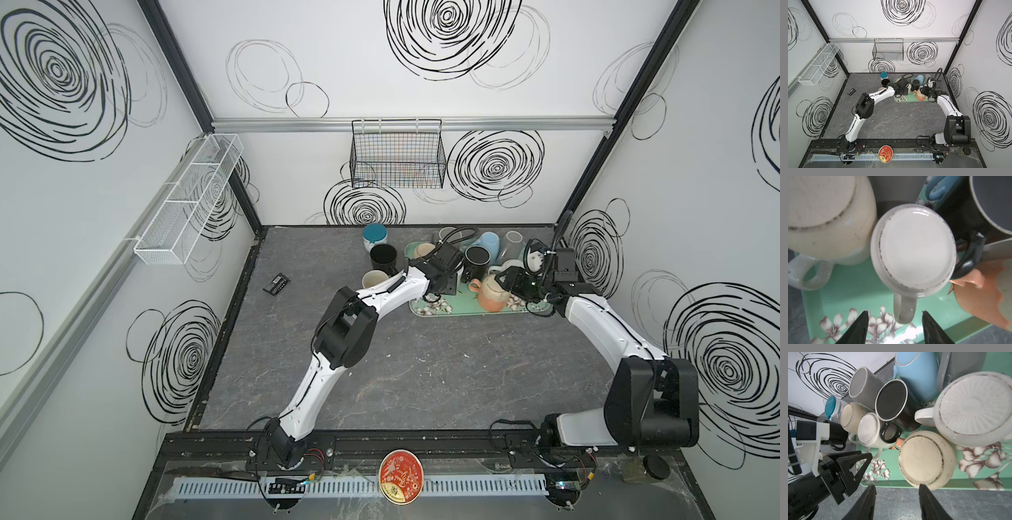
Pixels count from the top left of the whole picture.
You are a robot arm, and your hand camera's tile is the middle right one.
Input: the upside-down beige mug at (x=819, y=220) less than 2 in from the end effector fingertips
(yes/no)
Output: No
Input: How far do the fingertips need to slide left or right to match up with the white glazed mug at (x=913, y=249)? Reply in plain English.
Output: The side-to-side move that centers the gripper on the white glazed mug at (x=913, y=249) is 1.6 cm to the right.
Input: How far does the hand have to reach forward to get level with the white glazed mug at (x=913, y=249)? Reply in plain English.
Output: The approach depth from the fingertips to the white glazed mug at (x=913, y=249) is about 1.3 cm.
